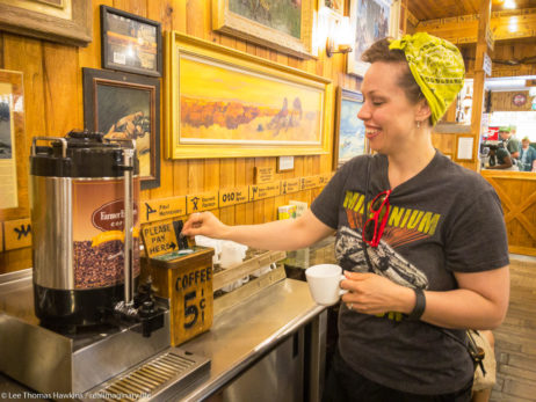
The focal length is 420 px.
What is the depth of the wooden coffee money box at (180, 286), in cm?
128.6
